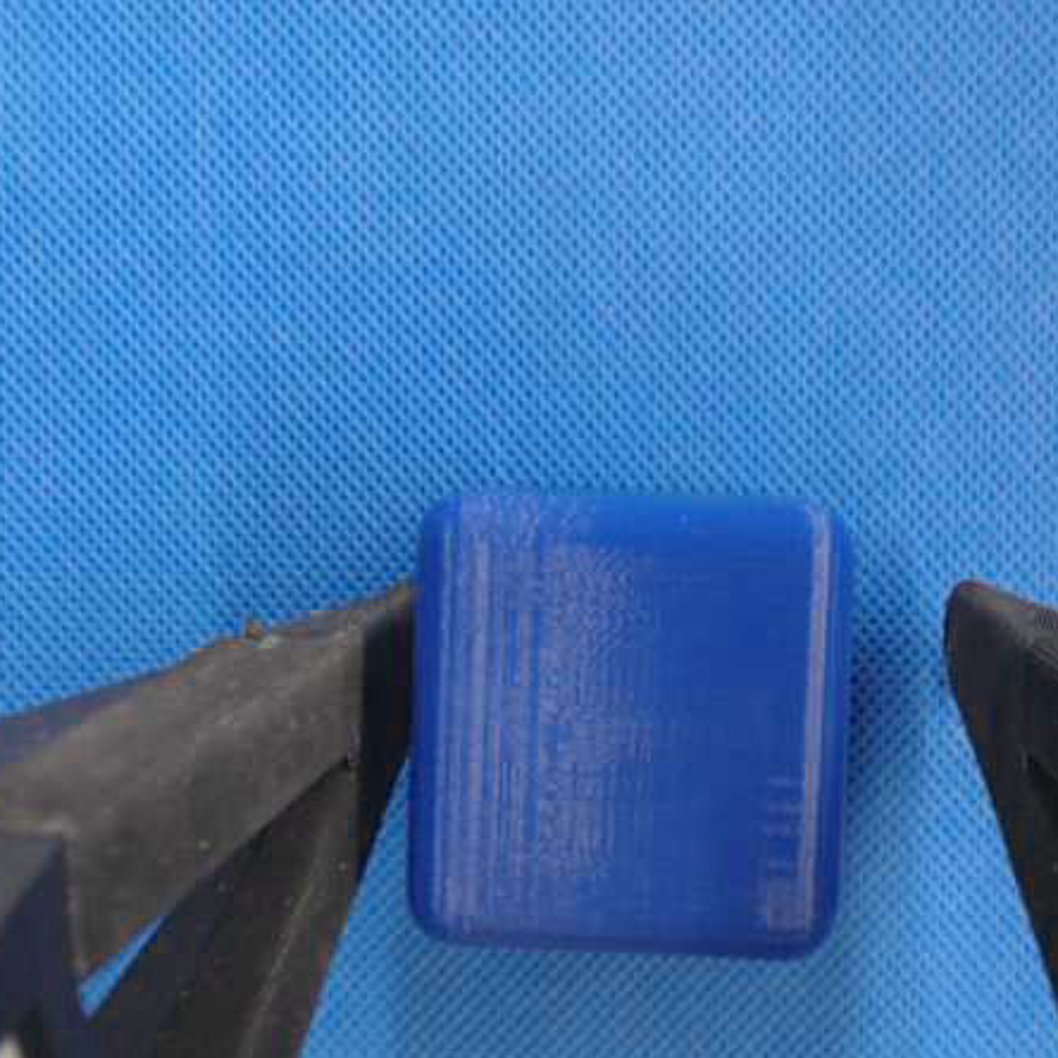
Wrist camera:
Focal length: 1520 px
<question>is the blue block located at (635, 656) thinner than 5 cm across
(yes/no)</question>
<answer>yes</answer>
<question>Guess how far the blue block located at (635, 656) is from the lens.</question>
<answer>approx. 5.1 in</answer>
